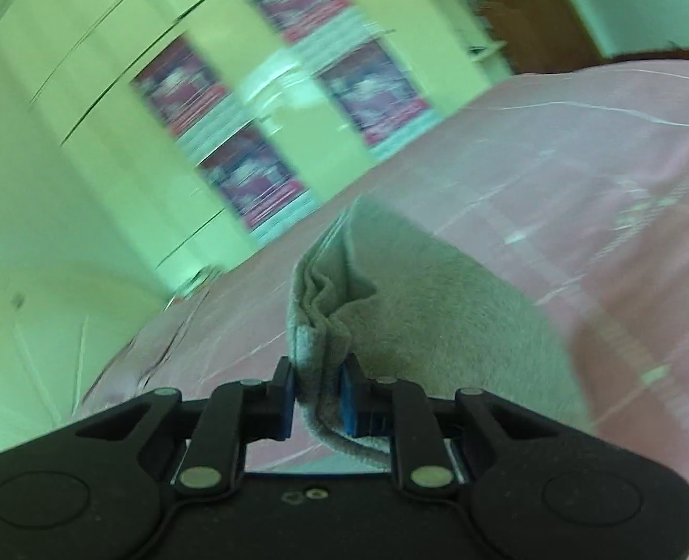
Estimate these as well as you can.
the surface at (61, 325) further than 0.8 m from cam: Yes
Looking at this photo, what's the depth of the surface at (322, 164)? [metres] Roughly 1.90 m
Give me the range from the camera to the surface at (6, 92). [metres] Roughly 1.40 m
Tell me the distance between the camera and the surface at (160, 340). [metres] Roughly 1.20 m
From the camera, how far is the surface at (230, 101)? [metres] Roughly 1.74 m
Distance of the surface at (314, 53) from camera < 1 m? No
